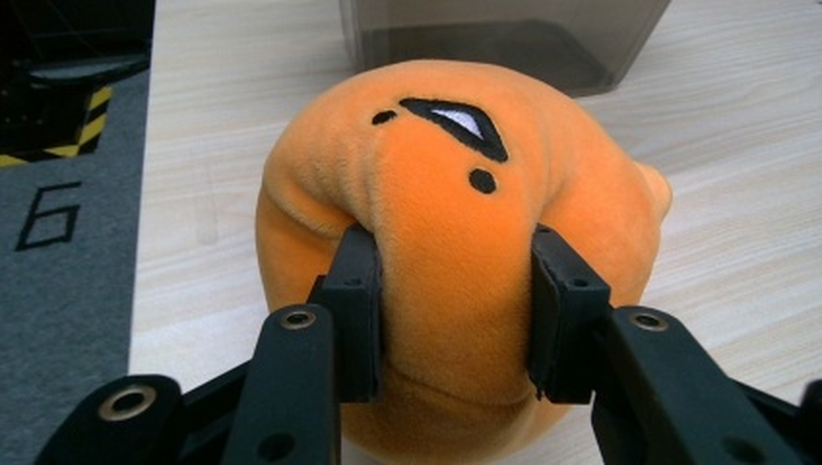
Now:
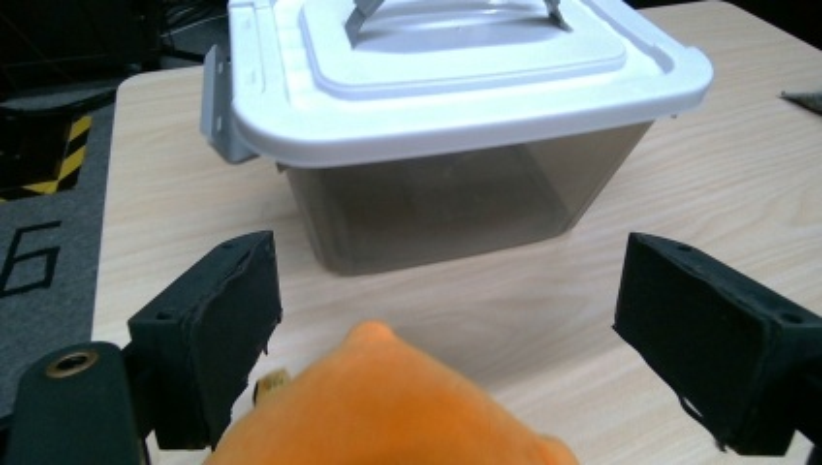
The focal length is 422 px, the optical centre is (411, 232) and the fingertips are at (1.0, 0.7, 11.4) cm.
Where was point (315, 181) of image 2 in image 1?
out of view
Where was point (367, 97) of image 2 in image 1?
out of view
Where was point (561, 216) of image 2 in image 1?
[602, 74]
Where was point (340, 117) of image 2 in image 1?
out of view
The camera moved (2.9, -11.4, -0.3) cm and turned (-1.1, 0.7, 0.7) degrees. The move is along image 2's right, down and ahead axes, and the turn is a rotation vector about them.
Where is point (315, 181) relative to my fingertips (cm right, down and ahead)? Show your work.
Same point in image 1: out of view, so can't triangulate
Depth by eye ~ 20.1 cm
Right of the camera = (x - centre x) * depth / focal length = (315 - 411) * 20.1 / 422 = -4.6 cm
Down from the camera = (y - centre y) * depth / focal length = (181 - 232) * 20.1 / 422 = -2.4 cm
From the fingertips = (right, down, depth) - fingertips = (-4.6, -2.4, 20.1) - (1.0, 0.7, 11.4) = (-5.6, -3.1, 8.7) cm
Between the fingers? no
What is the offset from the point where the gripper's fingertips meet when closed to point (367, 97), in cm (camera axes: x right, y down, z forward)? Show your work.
Same point in image 1: out of view, so can't triangulate
Depth by eye ~ 18.5 cm
Right of the camera = (x - centre x) * depth / focal length = (367 - 411) * 18.5 / 422 = -1.9 cm
Down from the camera = (y - centre y) * depth / focal length = (97 - 232) * 18.5 / 422 = -5.9 cm
From the fingertips = (right, down, depth) - fingertips = (-1.9, -5.9, 18.5) - (1.0, 0.7, 11.4) = (-2.9, -6.6, 7.1) cm
Between the fingers? no
